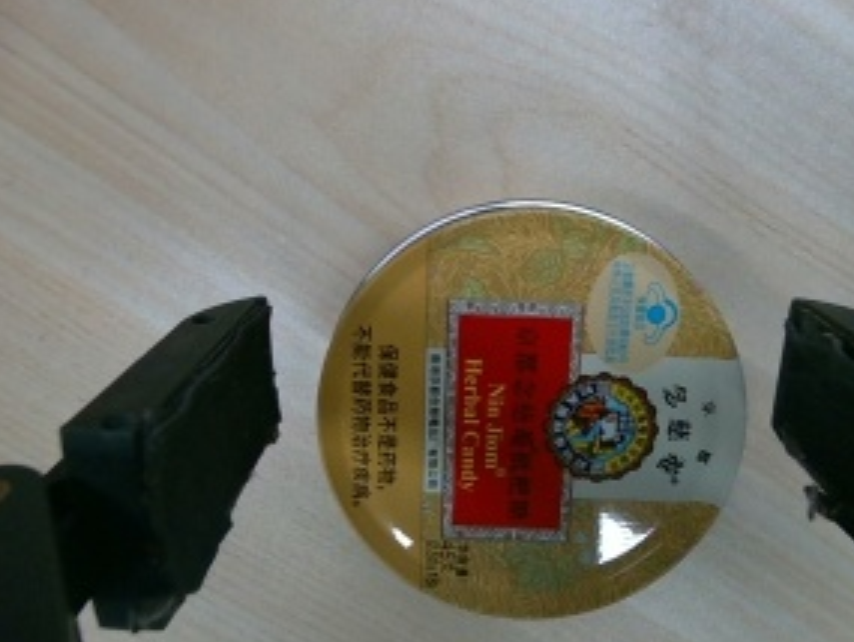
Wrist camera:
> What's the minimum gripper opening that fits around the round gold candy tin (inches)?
roughly 2.7 in
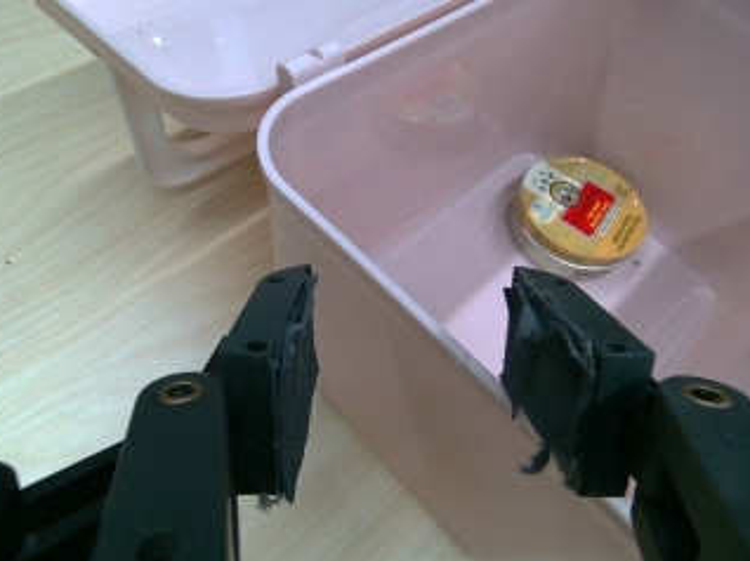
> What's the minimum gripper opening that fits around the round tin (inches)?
roughly 2.6 in
